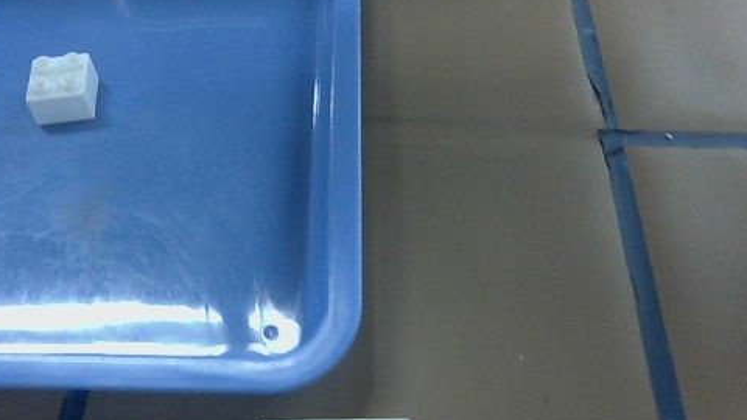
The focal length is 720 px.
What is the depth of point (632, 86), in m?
0.382
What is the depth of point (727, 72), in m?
0.382
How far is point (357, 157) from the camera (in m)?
0.328
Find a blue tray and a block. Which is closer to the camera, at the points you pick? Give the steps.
Blue tray: at (165, 243), depth ≈ 34.7 cm
Block: at (63, 91), depth ≈ 38.9 cm
Depths: 34.7 < 38.9
Closer to the camera: blue tray
